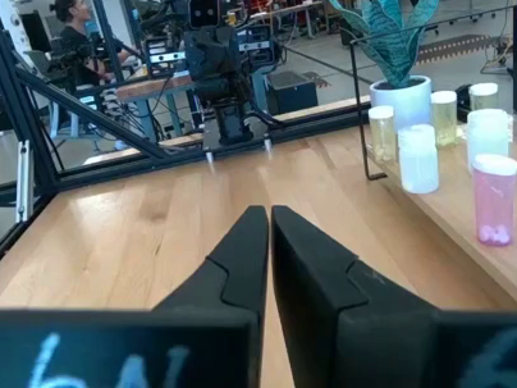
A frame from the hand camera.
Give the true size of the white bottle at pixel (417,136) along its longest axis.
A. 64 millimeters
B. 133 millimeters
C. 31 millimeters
A.
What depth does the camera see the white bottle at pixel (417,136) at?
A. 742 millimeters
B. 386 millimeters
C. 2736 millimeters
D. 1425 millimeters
B.
